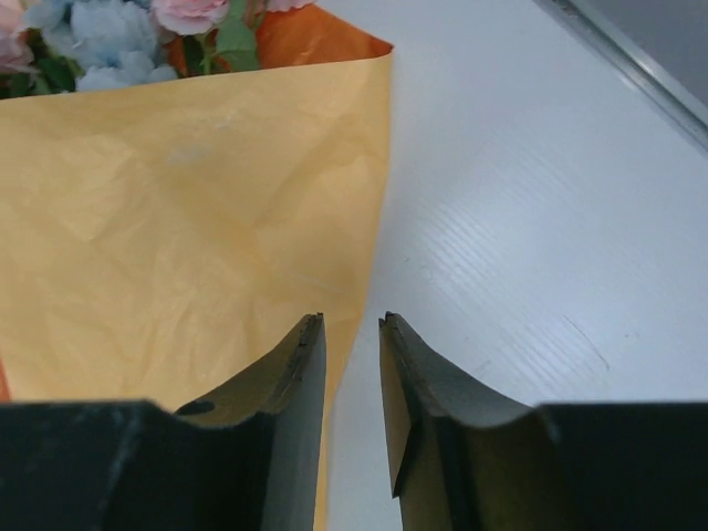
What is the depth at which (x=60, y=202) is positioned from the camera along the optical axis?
23.5 centimetres

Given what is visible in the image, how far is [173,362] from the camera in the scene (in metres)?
0.268

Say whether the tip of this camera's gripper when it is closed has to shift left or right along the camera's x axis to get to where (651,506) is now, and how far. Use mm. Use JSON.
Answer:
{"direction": "right", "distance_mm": 22}

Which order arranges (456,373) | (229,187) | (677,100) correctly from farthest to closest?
(677,100) > (229,187) > (456,373)

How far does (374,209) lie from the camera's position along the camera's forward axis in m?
0.288

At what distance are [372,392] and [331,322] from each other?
5.7cm

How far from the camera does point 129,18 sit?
0.258 meters

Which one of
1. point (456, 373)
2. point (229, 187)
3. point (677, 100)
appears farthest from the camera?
point (677, 100)

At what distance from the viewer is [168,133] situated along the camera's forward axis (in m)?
0.219

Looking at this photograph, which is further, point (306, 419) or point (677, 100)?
point (677, 100)

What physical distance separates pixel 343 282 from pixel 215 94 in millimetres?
142

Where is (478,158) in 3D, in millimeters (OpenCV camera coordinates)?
(83, -75, 289)

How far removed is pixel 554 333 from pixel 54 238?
312 millimetres

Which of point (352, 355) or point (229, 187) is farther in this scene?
point (352, 355)

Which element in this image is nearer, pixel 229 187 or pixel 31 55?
pixel 229 187

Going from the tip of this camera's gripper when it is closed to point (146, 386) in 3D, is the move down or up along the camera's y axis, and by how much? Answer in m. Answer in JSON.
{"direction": "down", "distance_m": 0.055}

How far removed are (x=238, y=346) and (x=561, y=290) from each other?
217 mm

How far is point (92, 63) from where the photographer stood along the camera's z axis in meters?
0.260

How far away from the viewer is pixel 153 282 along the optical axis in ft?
0.828

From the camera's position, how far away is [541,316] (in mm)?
288

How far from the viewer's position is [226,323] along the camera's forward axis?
0.914 ft

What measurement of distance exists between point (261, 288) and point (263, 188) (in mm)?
67

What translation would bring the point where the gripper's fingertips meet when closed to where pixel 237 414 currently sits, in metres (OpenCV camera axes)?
(-0.017, 0.005, -0.082)

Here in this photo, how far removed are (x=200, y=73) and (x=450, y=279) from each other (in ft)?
0.707

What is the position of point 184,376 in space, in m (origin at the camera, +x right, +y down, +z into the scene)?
(-0.109, 0.067, 0.273)

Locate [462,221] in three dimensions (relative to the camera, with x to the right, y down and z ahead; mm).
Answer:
(73, -33, 292)

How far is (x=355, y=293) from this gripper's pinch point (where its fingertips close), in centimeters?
15.0
